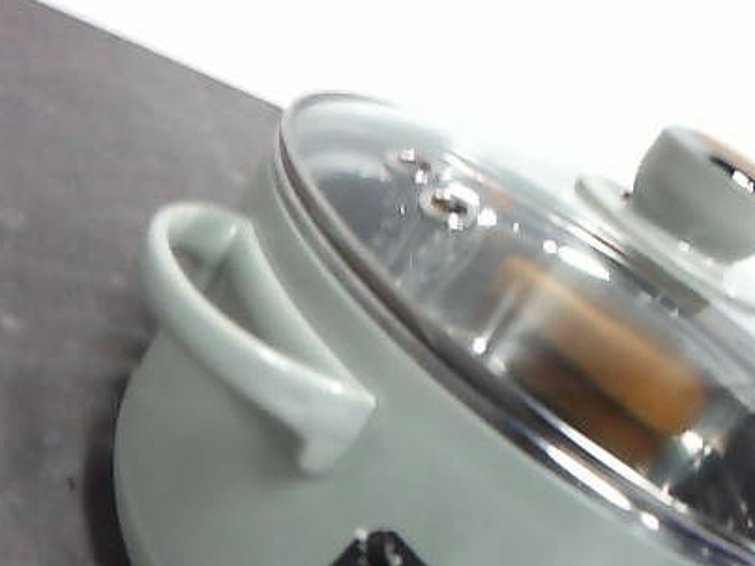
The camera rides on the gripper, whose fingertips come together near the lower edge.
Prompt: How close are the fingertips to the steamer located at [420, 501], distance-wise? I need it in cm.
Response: Approx. 5.1 cm

